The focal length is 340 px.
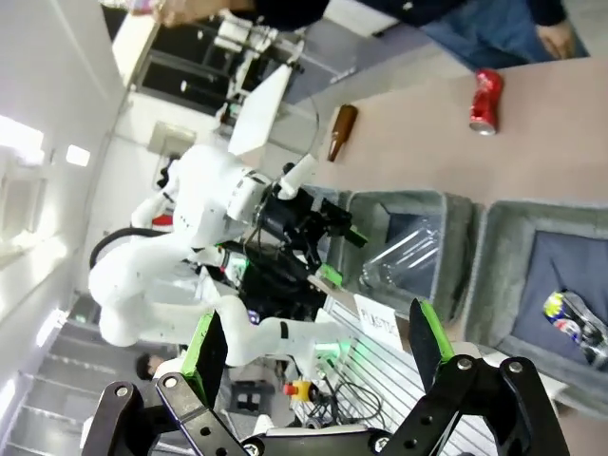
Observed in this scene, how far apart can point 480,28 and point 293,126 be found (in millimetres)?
1713

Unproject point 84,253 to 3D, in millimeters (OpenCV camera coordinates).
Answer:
(-3666, 310, 4996)

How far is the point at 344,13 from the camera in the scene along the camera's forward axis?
2.627 meters

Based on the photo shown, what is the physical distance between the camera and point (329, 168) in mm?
1140

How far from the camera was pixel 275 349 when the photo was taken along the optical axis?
992 millimetres

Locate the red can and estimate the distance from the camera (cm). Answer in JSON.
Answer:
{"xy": [485, 101], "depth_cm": 54.1}

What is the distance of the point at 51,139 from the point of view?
8.756ft

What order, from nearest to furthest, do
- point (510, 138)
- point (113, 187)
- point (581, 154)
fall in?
point (581, 154)
point (510, 138)
point (113, 187)

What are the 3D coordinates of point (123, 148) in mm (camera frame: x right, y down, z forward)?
(-3056, -1461, 5246)

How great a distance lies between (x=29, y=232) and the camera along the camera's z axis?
254.1 cm

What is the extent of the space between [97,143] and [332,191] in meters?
4.919

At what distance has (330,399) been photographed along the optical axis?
3.232 ft

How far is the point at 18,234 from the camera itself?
7.502ft

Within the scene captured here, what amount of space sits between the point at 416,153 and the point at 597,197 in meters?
0.446

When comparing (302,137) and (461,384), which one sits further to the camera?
(302,137)

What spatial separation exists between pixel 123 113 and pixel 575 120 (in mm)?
6306

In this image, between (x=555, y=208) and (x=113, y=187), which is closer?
(x=555, y=208)

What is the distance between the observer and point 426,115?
749mm
